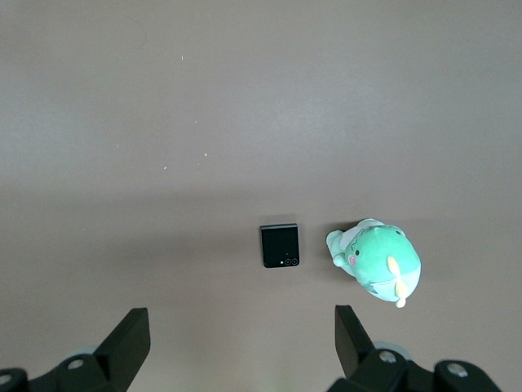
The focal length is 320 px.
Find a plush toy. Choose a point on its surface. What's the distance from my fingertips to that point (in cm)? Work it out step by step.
Where the fingertips would meet: pixel (242, 312), depth ≈ 16.4 cm
Plush toy: pixel (376, 252), depth ≈ 44.8 cm
Forward = object depth - fingertip depth = 44.8 - 16.4 = 28.4 cm
Right of the fingertips ≈ 17.2 cm
Down from the fingertips ≈ 1.9 cm
Distance = √(forward² + right² + down²) = √(28.4² + 17.2² + 1.9²) = 33.3 cm
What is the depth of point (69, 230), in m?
0.62
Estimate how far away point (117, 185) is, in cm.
60.7
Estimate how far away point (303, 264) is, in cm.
63.2
